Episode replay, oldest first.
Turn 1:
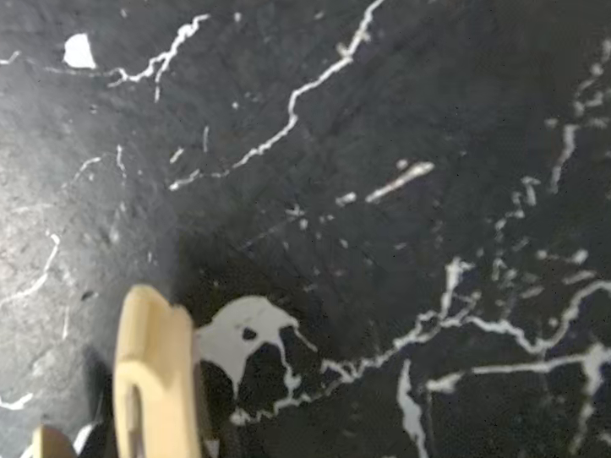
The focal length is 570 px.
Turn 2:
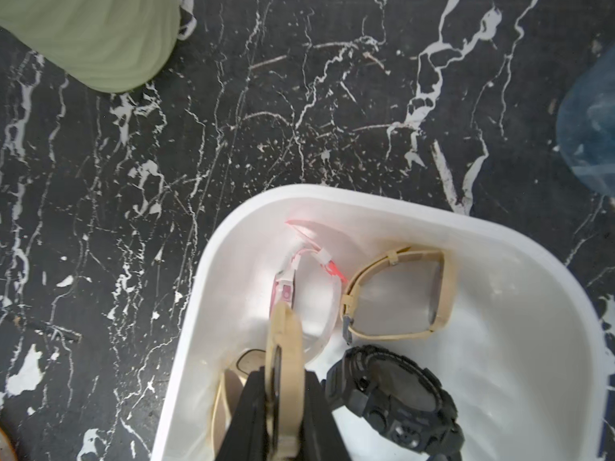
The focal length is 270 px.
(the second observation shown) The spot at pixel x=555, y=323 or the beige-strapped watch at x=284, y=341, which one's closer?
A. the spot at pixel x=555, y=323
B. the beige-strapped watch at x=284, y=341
B
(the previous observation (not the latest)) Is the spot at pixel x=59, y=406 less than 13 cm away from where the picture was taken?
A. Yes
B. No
A
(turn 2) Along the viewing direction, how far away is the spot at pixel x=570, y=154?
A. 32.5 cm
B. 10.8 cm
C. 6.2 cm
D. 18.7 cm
D
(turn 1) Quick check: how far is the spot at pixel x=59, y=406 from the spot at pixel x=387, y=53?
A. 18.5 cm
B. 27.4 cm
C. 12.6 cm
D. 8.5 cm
D
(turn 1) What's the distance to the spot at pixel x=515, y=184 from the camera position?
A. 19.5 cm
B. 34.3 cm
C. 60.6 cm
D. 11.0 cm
D
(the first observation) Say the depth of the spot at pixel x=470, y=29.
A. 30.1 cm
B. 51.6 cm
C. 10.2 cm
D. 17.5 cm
C
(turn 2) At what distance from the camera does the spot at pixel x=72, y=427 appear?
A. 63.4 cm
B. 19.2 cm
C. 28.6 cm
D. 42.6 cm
B
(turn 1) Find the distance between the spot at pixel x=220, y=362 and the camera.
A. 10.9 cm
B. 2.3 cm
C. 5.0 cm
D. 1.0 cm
A
